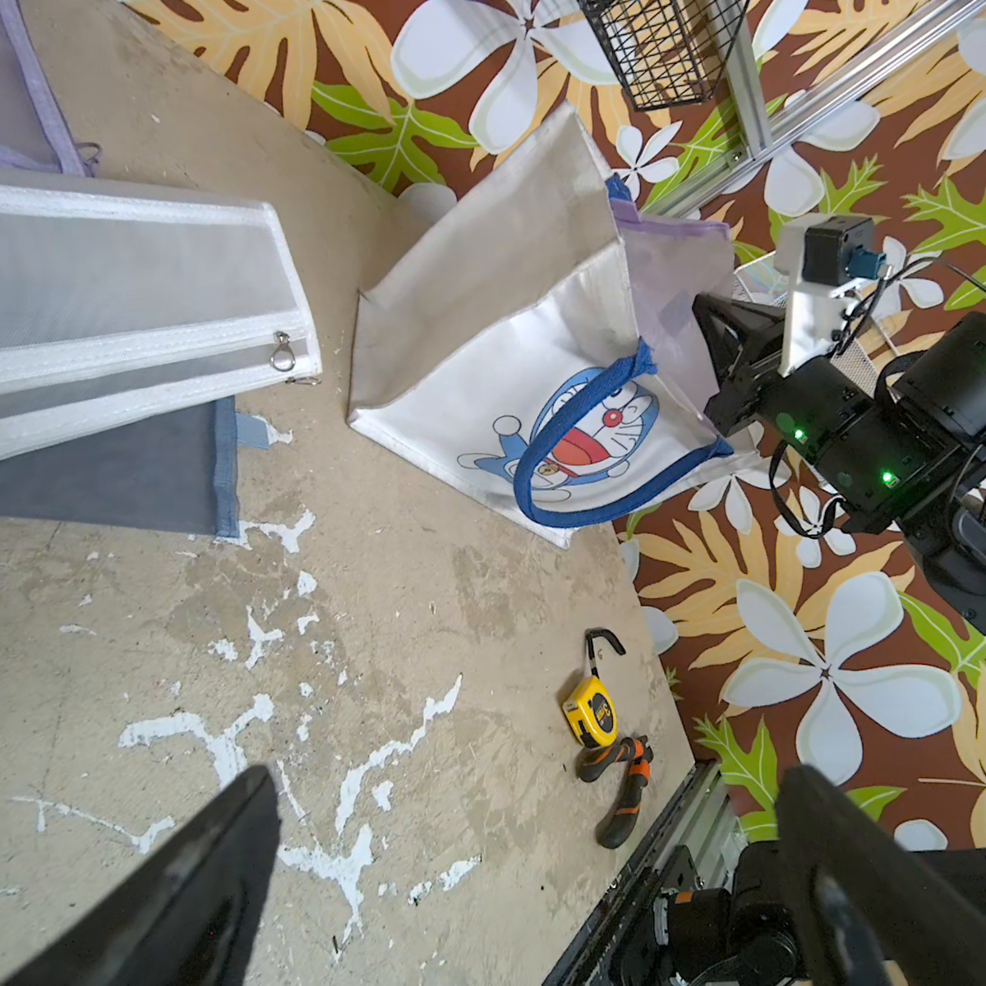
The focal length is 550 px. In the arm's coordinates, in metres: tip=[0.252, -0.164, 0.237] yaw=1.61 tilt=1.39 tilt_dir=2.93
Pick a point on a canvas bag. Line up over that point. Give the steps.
Canvas bag: at (514, 388)
Going straight down, the gripper lands at: (14, 941)
Offset right in the picture ≈ 0.109 m
Offset up in the picture ≈ 0.318 m
Picture right, in the arm's axes = (cos(yaw), sin(yaw)) = (cos(1.61), sin(1.61)) = (-0.039, 0.999)
Picture up, in the arm's axes = (-sin(yaw), cos(yaw)) = (-0.999, -0.039)
Move = offset right * picture right + offset up * picture up = 0.109 * (-0.039, 0.999) + 0.318 * (-0.999, -0.039) = (-0.322, 0.096) m
New position = tip + move = (0.252, -0.164) + (-0.322, 0.096) = (-0.070, -0.068) m
Length of the move = sqrt((-0.322)^2 + 0.096^2) = 0.336 m
Lined up to begin with (within 0.02 m)? 0.336 >= 0.02, so no
